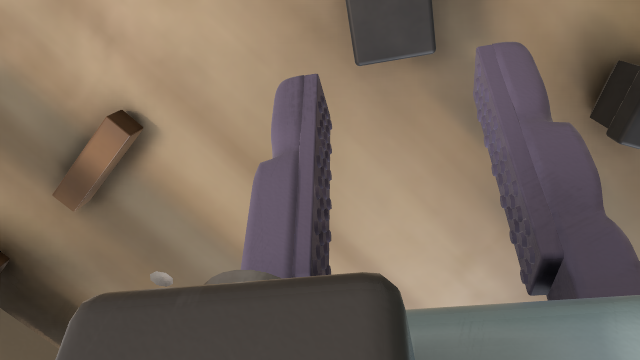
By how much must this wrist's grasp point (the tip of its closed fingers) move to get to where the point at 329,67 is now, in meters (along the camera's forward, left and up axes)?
(0.056, -0.002, 0.021)

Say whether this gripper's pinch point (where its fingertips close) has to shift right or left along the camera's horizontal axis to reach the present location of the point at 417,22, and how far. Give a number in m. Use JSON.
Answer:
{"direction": "right", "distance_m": 0.027}

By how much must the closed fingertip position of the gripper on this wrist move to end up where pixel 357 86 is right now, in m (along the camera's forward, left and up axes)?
(0.057, -0.013, 0.014)

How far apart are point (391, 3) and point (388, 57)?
15 mm

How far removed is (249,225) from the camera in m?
0.086

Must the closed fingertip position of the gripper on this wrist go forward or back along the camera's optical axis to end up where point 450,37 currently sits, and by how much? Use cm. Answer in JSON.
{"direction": "forward", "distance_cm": 4.6}

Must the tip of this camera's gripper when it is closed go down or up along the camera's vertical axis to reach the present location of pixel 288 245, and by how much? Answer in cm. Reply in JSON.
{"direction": "down", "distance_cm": 3.4}

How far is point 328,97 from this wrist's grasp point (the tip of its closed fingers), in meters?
0.061

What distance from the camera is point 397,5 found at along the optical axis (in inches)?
5.19

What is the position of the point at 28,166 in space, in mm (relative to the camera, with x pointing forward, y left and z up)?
(207, 135, 6)

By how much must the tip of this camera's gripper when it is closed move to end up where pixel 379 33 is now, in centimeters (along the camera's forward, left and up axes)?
(1.9, -1.6, 2.2)

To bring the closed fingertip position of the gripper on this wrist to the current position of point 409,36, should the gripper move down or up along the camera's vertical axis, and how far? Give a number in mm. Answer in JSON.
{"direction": "up", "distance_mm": 21}

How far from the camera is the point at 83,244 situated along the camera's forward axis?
0.725ft

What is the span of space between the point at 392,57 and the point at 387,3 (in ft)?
0.051

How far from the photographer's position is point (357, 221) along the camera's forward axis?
0.647ft

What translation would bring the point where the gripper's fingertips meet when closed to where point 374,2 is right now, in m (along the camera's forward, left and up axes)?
(0.015, -0.014, 0.030)

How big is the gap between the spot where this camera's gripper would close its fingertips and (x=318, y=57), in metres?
0.060

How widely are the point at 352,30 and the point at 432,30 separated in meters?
0.024

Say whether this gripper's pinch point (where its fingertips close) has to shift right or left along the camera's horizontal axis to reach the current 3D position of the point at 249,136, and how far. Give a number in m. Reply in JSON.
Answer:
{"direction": "left", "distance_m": 0.031}

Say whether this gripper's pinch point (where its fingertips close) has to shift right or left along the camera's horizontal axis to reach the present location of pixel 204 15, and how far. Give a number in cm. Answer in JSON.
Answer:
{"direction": "left", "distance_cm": 4.6}
